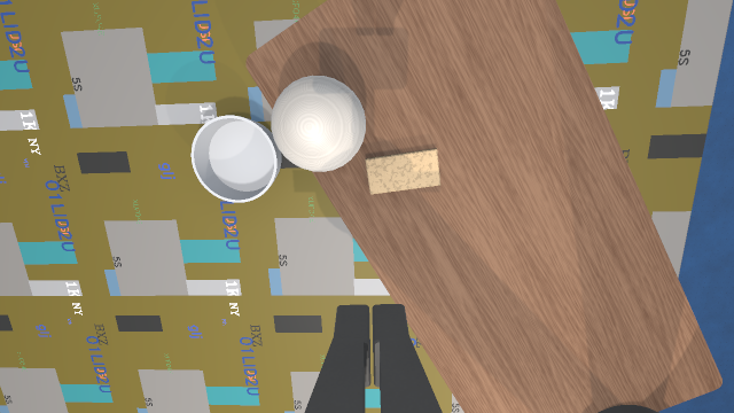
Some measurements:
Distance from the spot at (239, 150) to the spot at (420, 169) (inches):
5.8
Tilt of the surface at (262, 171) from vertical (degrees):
90
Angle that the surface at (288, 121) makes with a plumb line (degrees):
63
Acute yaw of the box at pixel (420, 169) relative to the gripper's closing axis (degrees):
7
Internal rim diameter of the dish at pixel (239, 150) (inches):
2.5
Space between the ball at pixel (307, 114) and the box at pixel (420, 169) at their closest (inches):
0.6
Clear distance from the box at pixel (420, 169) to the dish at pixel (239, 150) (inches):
2.7
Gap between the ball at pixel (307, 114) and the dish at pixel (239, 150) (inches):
0.3
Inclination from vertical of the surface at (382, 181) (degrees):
90
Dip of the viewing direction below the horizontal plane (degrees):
75
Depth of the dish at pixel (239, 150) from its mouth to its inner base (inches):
0.8
